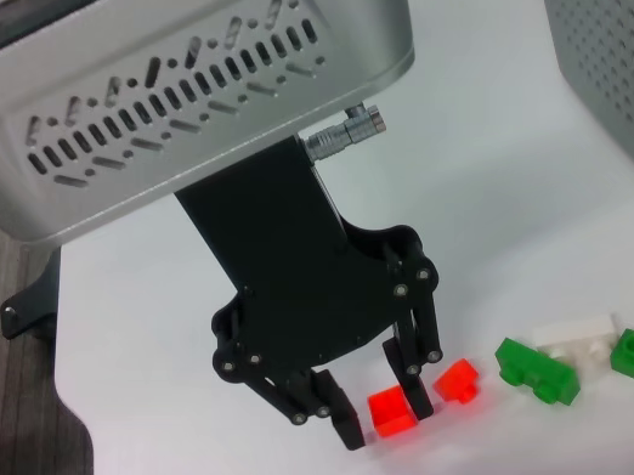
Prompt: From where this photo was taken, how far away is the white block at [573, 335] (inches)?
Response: 11.8 inches

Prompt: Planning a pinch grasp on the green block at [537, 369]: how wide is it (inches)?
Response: 0.6 inches

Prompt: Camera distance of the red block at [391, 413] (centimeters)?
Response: 30.5 centimeters

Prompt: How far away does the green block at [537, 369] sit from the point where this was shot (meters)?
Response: 0.296 meters

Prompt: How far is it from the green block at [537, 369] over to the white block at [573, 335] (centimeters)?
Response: 2.1 centimeters

